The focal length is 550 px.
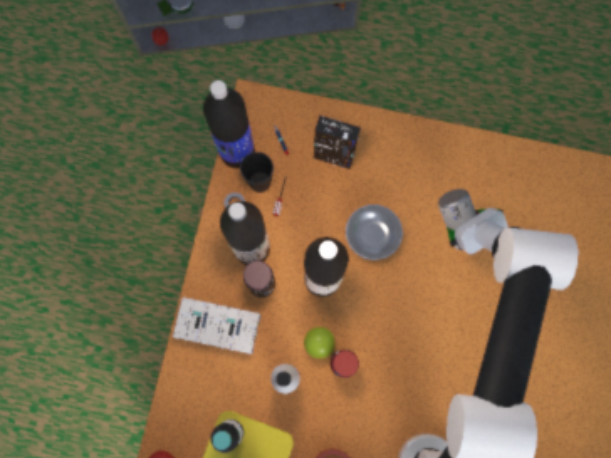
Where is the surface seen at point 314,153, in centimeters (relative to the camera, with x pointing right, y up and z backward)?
(2.2, 18.0, -135.7)

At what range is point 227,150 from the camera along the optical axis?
127.4 centimetres

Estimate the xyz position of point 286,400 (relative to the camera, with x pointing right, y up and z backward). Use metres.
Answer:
(-0.044, -0.393, -1.241)

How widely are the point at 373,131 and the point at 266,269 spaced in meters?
0.470

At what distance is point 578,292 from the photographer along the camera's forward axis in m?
1.307

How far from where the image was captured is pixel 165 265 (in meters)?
2.037

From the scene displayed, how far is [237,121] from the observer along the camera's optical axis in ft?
3.807

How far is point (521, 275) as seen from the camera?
0.936m

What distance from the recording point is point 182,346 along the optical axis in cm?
127.1

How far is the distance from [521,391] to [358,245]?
56.6 centimetres

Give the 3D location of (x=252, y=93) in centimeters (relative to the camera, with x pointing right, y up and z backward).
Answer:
(-13.4, 34.0, -143.5)

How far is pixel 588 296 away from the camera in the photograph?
1305 mm

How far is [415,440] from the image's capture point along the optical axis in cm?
118.6

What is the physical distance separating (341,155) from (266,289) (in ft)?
1.201

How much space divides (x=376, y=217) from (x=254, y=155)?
32.6 cm

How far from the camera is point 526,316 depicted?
0.895 m
